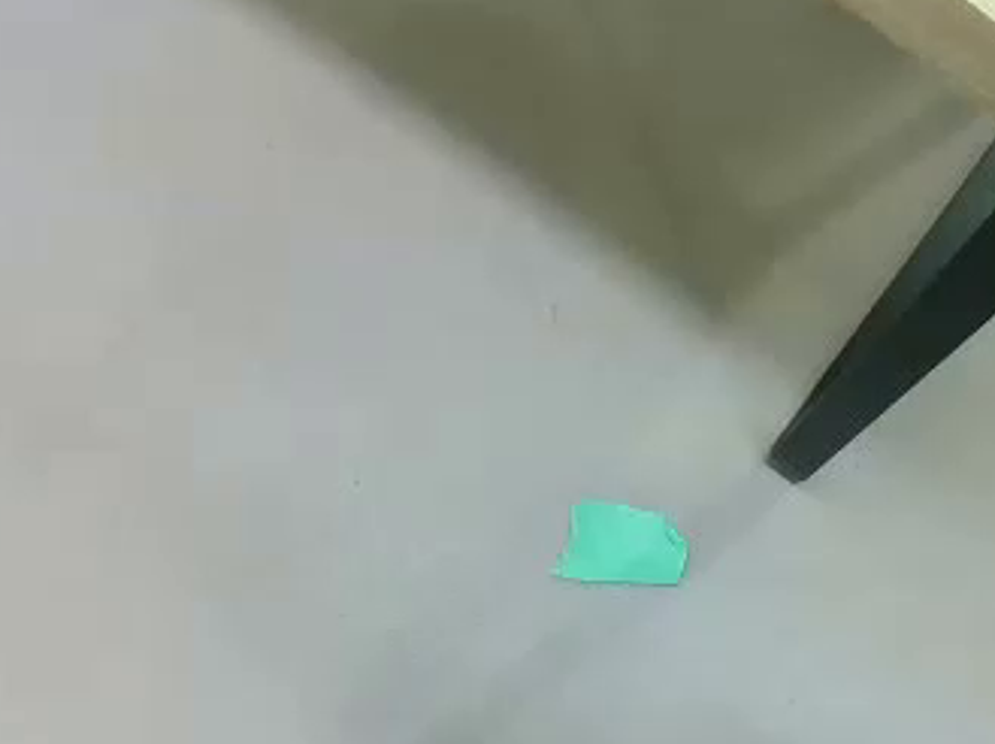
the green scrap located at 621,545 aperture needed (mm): 20
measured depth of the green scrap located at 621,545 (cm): 26.0
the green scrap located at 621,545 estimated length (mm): 29
